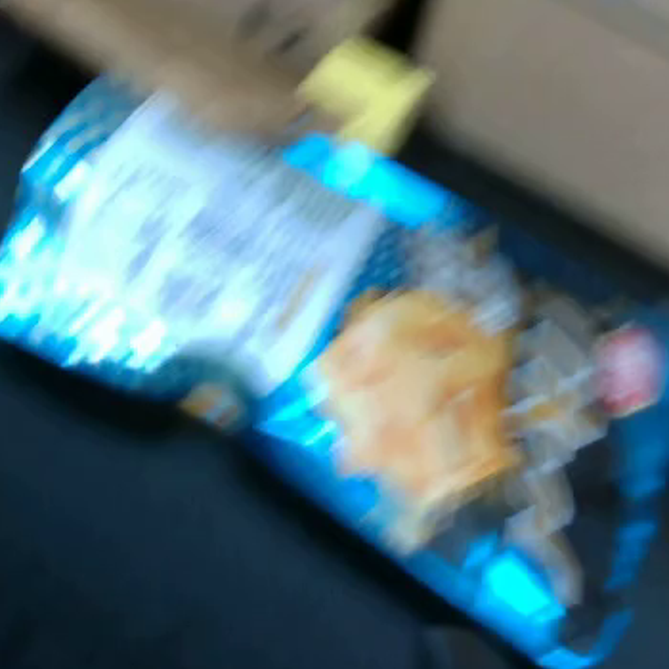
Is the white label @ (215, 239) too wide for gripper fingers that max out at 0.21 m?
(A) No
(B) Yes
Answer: (A) No
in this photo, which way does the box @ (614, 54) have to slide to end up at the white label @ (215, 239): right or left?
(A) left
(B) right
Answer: (A) left
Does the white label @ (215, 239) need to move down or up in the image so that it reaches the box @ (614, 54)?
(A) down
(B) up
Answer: (B) up
